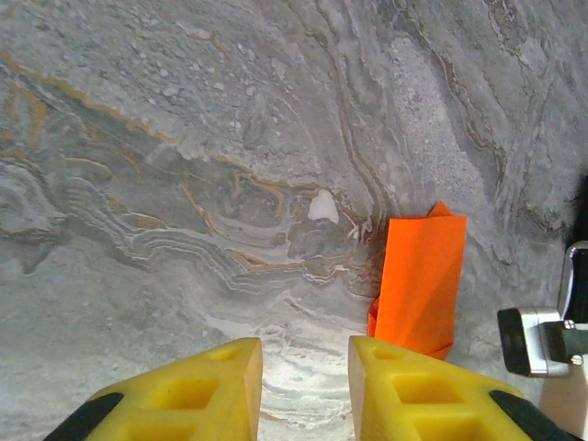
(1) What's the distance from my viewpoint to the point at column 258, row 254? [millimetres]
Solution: 179 millimetres.
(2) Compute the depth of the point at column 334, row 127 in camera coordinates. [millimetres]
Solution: 203 millimetres.
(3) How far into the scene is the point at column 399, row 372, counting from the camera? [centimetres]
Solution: 7.0 centimetres.
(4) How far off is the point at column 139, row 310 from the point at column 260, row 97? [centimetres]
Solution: 11.1 centimetres.
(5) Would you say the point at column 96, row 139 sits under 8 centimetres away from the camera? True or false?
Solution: False.
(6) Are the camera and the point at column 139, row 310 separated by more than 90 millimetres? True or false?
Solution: True.
